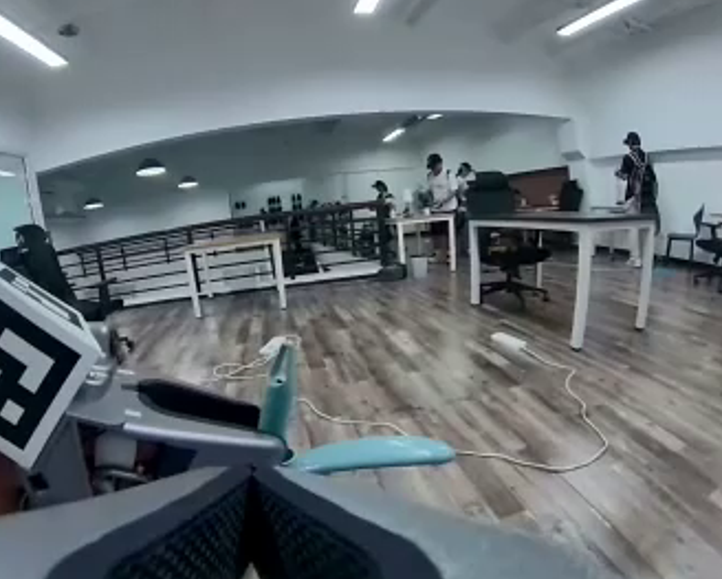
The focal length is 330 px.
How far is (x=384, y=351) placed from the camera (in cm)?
213.4

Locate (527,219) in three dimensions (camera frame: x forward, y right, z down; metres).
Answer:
(2.248, 1.115, -0.463)

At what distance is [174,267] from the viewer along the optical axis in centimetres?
409.6

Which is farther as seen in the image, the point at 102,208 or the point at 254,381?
the point at 102,208

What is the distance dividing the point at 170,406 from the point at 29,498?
10.2 centimetres

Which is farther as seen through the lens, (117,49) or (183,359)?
(117,49)

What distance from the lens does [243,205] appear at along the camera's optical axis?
15.580 ft

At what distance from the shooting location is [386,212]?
15.574 ft

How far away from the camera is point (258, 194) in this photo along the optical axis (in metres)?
4.813

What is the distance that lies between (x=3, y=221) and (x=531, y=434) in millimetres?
4824

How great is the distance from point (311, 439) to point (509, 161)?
6.298 meters

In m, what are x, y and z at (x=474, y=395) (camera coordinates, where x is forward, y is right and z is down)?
(1.585, 0.551, 0.486)

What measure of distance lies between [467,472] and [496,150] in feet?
20.343

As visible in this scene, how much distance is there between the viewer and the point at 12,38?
4.250 ft

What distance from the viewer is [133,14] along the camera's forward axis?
2.544 meters

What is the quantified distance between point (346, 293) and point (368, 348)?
60.62 inches

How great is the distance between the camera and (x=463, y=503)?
3.145 ft

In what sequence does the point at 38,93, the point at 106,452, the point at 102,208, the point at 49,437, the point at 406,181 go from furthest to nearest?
the point at 406,181, the point at 102,208, the point at 38,93, the point at 106,452, the point at 49,437

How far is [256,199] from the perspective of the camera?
189.35 inches

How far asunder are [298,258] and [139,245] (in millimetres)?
2282

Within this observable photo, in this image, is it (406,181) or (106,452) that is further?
(406,181)

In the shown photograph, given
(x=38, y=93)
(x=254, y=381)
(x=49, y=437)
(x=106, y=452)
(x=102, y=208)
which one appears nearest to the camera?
(x=49, y=437)

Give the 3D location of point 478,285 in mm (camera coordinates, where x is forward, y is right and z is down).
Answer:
(2936, 1005, -42)
